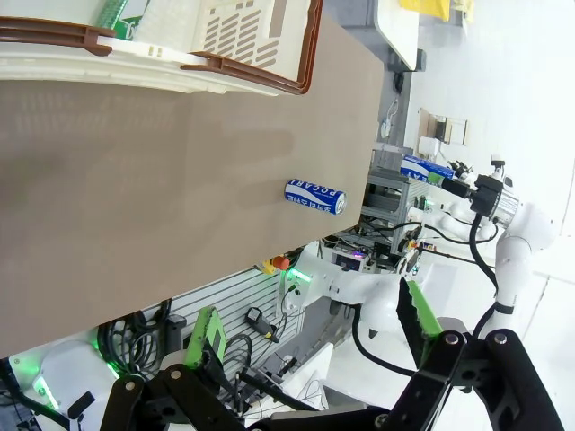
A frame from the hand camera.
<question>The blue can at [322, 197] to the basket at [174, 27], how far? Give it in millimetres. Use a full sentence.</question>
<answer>The Euclidean distance from the blue can at [322, 197] to the basket at [174, 27] measures 435 mm.</answer>
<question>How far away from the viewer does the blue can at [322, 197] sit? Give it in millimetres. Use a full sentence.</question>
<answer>From the lens, the blue can at [322, 197] is about 676 mm away.</answer>
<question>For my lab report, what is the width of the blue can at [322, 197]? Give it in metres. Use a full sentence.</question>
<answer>The blue can at [322, 197] is roughly 0.050 m across.</answer>
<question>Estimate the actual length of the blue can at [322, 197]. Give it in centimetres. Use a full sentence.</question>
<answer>The span of the blue can at [322, 197] along its longest direction is 14.1 cm.</answer>
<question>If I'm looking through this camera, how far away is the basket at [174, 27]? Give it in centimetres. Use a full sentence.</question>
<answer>Seen from the camera, the basket at [174, 27] lies at a depth of 37.9 cm.</answer>
